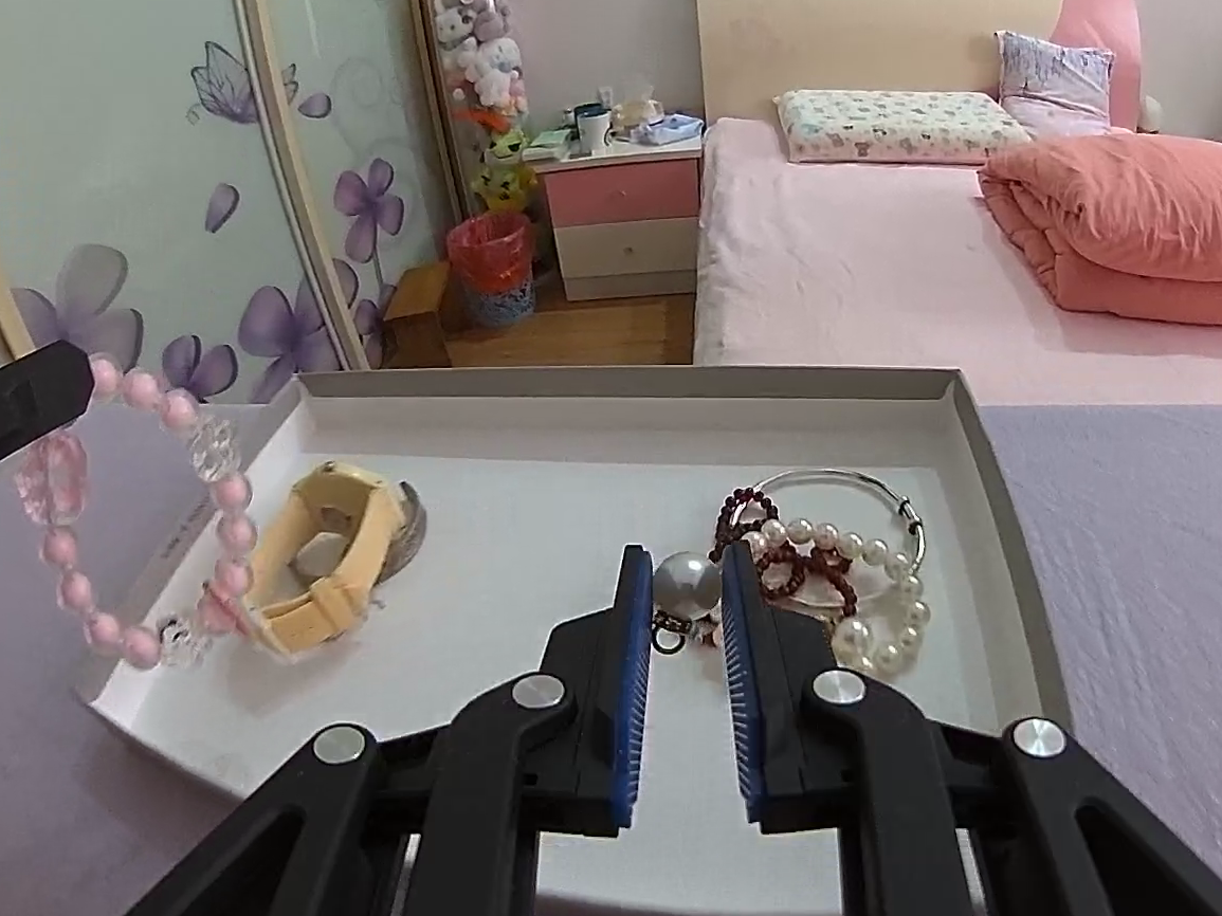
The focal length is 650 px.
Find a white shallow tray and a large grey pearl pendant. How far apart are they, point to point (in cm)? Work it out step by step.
White shallow tray: pixel (550, 470), depth ≈ 27.5 cm
Large grey pearl pendant: pixel (686, 584), depth ≈ 12.6 cm
Offset across the image ≈ 5.9 cm
Depth offset = 27.5 − 12.6 = 14.9 cm
Total distance = √(offset across the image² + depth offset²) = √(5.9² + 14.9²) = 16.0 cm
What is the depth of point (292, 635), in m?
0.185
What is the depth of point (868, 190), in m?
1.358
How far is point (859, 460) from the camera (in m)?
0.262
